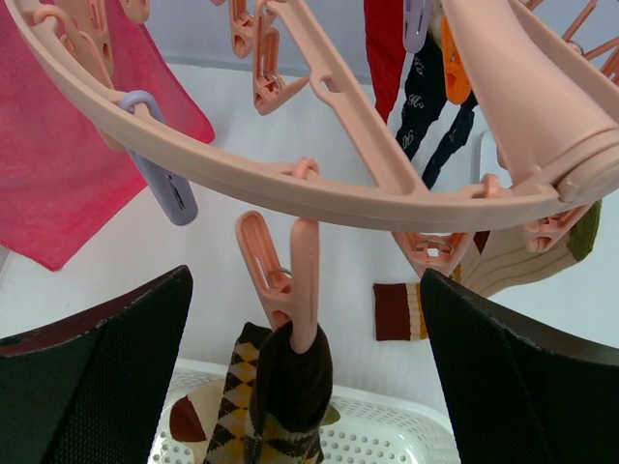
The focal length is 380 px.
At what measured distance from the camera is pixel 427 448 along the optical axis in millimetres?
379

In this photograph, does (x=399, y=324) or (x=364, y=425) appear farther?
(x=399, y=324)

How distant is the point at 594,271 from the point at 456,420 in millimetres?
501

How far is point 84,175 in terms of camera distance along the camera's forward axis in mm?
465

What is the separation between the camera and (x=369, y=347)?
442 mm

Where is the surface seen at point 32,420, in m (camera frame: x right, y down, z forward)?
(-0.049, 0.033, 0.066)

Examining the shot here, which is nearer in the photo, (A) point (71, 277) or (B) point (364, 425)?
(B) point (364, 425)

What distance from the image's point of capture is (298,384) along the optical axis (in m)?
0.14

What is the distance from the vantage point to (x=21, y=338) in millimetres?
80

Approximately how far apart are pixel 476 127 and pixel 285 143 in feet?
0.98

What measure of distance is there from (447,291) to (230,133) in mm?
513

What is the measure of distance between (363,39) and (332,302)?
40.1cm

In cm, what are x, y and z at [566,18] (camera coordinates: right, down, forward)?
(35.8, -29.8, 52.6)

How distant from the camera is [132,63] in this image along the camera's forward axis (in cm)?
40.5

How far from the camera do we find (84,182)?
472mm

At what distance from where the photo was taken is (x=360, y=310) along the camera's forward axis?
1.513ft

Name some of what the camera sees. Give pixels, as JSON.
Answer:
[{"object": "clip", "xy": [307, 262]}]

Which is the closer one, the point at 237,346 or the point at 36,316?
the point at 237,346
